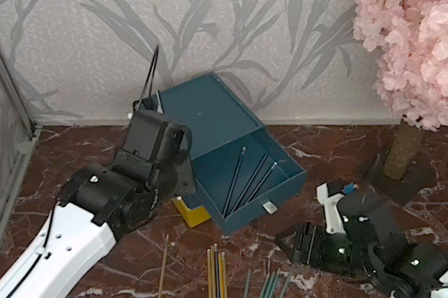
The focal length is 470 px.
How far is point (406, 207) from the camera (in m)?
1.070
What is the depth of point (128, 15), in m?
1.029
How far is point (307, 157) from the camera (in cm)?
116.4
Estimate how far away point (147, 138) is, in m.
0.546
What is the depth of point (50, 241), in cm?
47.0
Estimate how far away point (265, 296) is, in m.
0.924
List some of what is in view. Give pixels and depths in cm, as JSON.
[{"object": "teal pull-out drawer", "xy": [242, 178], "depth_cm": 92.5}]
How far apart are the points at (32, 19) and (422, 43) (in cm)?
80.7
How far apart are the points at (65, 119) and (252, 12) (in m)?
0.586
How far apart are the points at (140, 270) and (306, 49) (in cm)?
62.9
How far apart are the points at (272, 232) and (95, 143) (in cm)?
50.9
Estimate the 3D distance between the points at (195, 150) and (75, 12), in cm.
44.1
